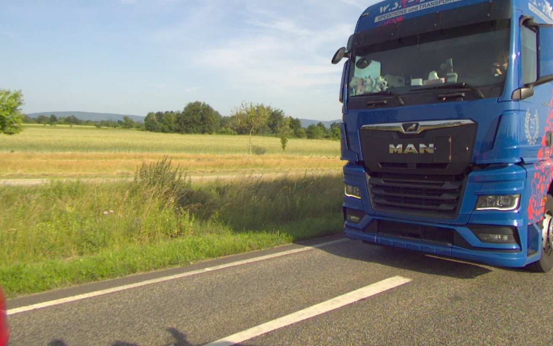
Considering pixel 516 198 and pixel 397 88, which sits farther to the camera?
pixel 397 88

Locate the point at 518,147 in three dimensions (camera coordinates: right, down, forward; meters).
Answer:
(2.62, -0.28, 4.69)

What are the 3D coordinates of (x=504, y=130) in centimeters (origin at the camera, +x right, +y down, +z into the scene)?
(248, -45, 471)

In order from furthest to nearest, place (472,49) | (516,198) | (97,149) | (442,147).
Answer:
(97,149) > (472,49) > (442,147) > (516,198)

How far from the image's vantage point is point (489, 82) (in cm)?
481

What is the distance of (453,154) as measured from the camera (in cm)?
508

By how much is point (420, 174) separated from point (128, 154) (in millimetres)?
34572

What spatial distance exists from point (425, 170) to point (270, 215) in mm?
4755

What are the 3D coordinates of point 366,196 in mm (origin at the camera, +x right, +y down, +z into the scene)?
(1240, 313, 5989)

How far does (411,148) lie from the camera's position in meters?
5.45

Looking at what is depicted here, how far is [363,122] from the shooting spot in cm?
597

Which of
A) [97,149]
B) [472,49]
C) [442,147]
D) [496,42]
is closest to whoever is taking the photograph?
[442,147]

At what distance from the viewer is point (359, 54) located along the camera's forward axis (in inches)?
248

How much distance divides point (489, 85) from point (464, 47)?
2368mm

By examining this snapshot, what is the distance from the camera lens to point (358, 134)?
6064 millimetres

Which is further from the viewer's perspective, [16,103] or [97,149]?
[97,149]

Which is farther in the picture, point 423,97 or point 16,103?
point 16,103

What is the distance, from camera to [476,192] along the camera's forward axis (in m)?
4.96

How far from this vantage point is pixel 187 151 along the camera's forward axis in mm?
47629

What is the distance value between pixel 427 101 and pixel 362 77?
114 centimetres

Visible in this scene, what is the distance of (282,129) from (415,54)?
41.1 meters

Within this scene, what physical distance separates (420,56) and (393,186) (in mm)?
2360

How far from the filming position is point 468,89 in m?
4.96
